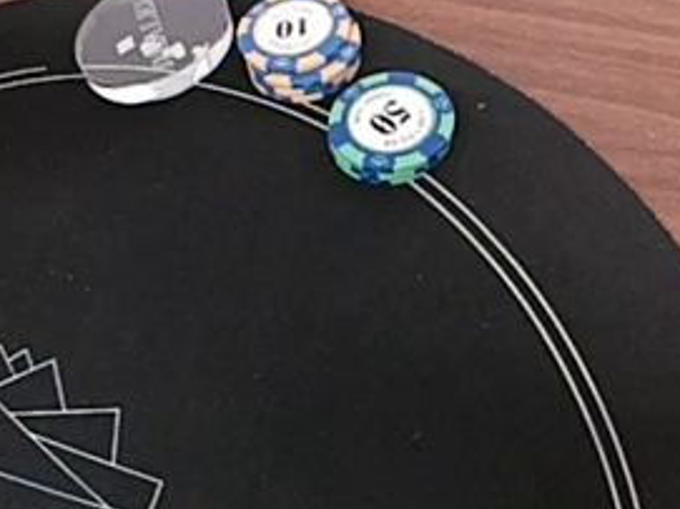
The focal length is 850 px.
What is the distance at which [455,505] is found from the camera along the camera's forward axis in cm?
21.3

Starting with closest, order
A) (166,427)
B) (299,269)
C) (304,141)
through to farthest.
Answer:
(166,427), (299,269), (304,141)

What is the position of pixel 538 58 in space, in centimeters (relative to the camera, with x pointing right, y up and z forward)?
(6.9, 7.0, 29.0)

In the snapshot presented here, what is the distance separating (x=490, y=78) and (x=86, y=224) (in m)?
0.14

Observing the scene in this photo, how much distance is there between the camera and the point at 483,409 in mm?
225

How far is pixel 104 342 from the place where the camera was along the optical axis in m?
0.25

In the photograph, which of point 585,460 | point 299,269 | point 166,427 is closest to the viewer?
point 585,460

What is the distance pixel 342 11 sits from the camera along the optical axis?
0.951ft

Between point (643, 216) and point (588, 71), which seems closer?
point (643, 216)

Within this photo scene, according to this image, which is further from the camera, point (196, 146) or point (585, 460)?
point (196, 146)

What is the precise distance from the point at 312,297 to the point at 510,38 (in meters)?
0.12

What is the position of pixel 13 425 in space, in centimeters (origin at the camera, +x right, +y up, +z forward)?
(-9.9, -5.0, 24.1)

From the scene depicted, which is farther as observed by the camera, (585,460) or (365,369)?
(365,369)

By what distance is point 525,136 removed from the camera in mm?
270

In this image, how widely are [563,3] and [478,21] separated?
1.34 inches

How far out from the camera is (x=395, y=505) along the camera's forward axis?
21.5 centimetres

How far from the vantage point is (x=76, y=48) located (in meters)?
0.31

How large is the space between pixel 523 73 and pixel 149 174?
132 millimetres

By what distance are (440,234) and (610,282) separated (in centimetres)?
5.3

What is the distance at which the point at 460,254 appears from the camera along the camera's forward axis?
0.25 m

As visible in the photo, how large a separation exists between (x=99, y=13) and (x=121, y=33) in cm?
1.6

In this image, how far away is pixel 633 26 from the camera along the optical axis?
0.965ft

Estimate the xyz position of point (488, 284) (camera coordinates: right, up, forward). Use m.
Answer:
(0.043, -0.009, 0.245)
